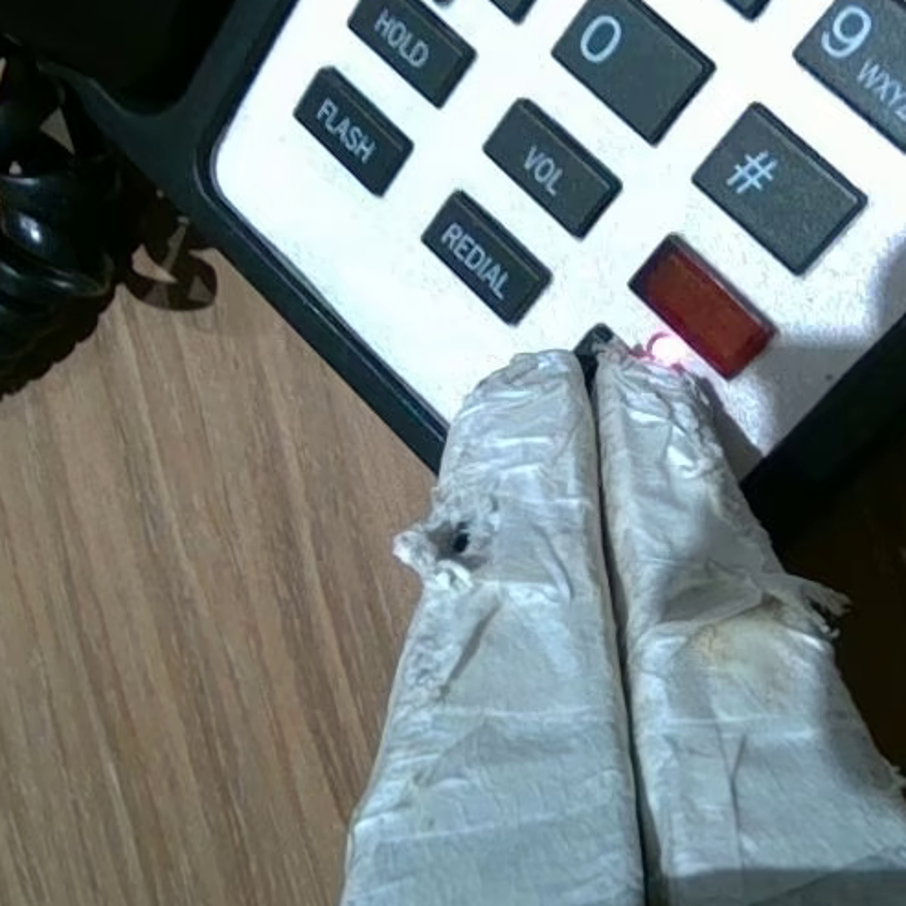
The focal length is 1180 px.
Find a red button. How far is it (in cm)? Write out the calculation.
Pixel: (679, 285)
Edges: (650, 260), (752, 357)
Apparent size = √((752 − 650)² + (357 − 260)²) = 141 px
Physical size ≈ 1.5 cm
Depth = focal length × physical size / apparent size = 1180 × 1.5 / 141 = 12.6 cm
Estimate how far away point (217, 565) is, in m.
0.184
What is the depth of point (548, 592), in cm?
8.8
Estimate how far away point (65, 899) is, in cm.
21.2
